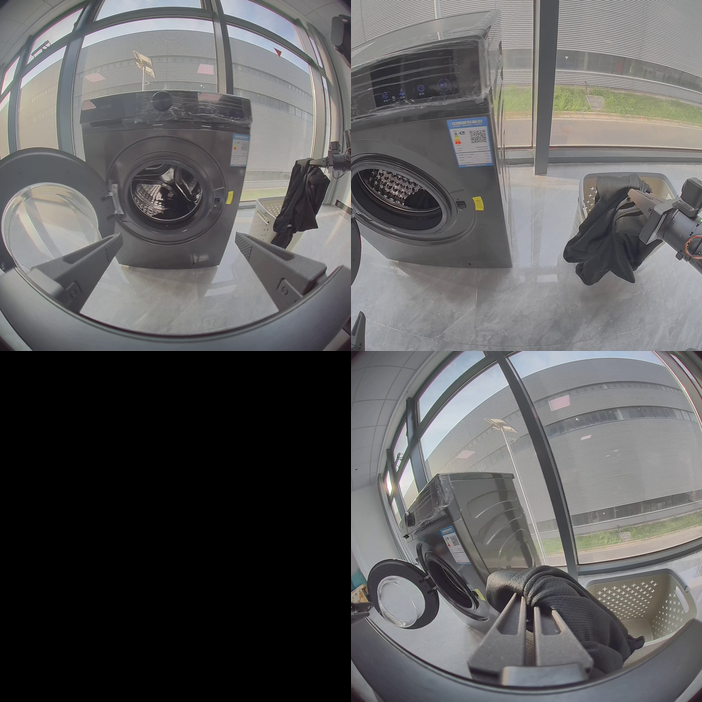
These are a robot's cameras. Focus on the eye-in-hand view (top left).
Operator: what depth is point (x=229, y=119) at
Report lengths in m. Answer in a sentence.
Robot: The camera is separated from point (x=229, y=119) by 0.329 m.
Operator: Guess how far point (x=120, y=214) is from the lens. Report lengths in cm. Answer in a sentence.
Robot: The camera is separated from point (x=120, y=214) by 45.0 cm.
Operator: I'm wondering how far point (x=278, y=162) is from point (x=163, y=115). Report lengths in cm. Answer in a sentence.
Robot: Going straight from point (x=163, y=115) to point (x=278, y=162) covers 140.8 cm.
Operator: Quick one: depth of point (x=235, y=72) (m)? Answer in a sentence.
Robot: The depth of point (x=235, y=72) is 0.756 m.
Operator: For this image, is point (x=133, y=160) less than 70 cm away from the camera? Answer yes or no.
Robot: yes
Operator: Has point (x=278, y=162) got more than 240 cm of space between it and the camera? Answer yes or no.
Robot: no
